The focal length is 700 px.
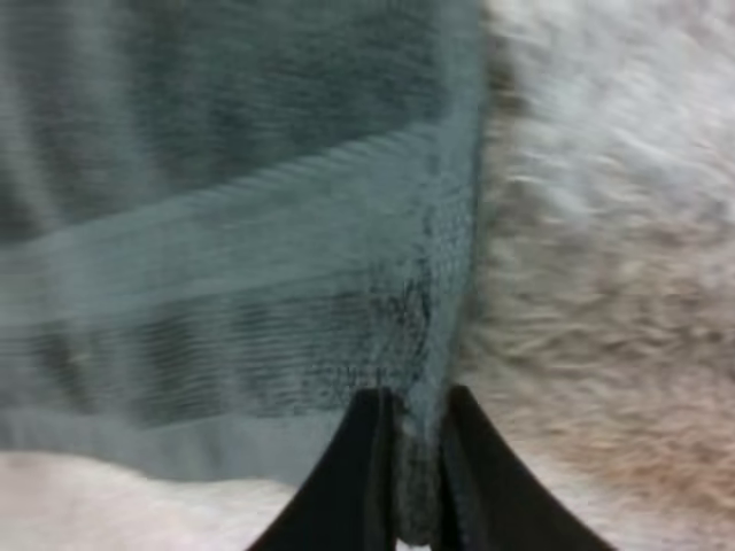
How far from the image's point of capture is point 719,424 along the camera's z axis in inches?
4.60

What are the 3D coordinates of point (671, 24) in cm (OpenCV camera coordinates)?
(4.2, -3.7, 10.0)

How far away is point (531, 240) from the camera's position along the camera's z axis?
12.2 cm

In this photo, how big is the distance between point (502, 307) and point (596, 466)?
3.5cm

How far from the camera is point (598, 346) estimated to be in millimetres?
122

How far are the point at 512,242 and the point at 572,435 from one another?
38 mm

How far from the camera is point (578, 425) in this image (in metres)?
0.13

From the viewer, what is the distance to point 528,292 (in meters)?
0.12

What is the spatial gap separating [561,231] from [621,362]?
0.03 m

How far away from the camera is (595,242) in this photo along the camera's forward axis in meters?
0.12

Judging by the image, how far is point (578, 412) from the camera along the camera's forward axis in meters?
0.13

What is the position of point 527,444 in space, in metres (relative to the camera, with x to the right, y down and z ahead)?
(0.029, 0.031, 0.136)

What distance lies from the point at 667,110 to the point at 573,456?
0.213 feet

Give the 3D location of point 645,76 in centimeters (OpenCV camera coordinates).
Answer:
(4.0, -3.1, 10.4)

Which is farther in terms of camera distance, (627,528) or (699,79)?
(627,528)

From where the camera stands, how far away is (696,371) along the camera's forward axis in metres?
0.12

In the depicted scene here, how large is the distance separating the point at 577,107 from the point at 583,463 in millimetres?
65

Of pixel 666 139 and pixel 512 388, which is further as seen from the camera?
pixel 512 388

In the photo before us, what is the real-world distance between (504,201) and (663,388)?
0.04 m

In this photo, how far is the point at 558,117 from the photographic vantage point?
0.370 feet
